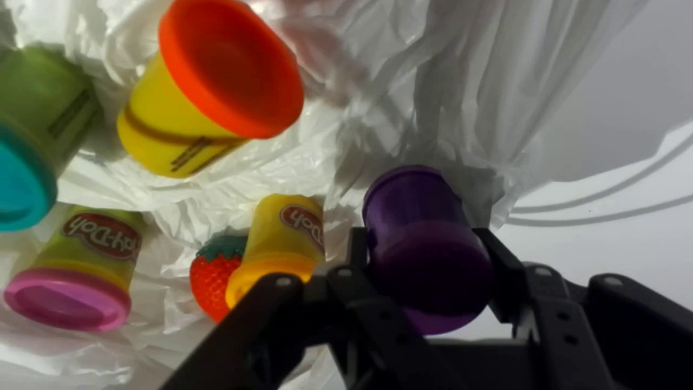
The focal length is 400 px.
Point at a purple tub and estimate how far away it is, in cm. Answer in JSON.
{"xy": [418, 239], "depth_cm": 12.7}
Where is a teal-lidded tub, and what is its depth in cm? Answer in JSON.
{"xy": [40, 130], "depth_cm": 12.7}
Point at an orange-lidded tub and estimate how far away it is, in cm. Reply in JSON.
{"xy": [211, 92], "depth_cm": 11.3}
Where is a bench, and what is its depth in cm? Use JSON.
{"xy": [612, 249], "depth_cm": 26.5}
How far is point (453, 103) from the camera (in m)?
0.15
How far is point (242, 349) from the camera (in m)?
0.09
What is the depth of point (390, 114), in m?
0.16
